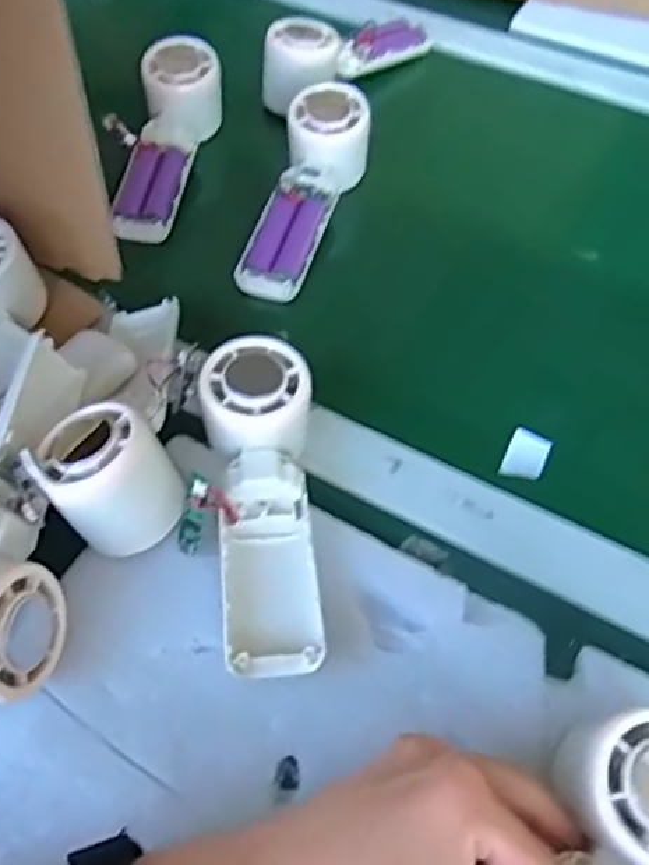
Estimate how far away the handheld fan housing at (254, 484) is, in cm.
39.6
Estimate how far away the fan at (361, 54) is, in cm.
64.7
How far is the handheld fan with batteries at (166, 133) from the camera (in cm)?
57.8
